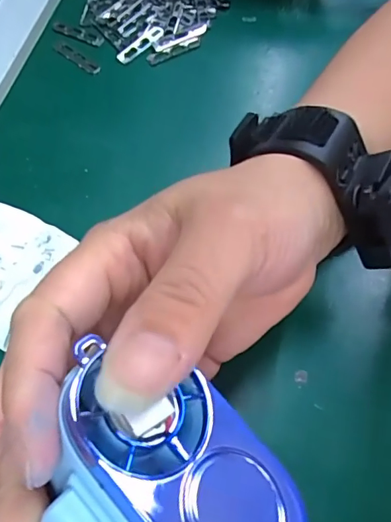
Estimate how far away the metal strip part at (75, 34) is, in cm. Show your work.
Edges: (54, 22), (104, 41)
Physical span ≈ 4.0 cm
Span in pixels = √((104 − 54)² + (41 − 22)²) = 53 px
Focal length ≈ 460 px
Distance from the camera = focal length × physical span / span in pixels = 460 × 4.0 / 53 = 34.7 cm
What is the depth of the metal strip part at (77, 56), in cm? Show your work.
Edges: (56, 44), (98, 73)
Physical span ≈ 3.7 cm
Span in pixels = √((98 − 56)² + (73 − 44)²) = 51 px
Distance from the camera = focal length × physical span / span in pixels = 460 × 3.7 / 51 = 33.4 cm
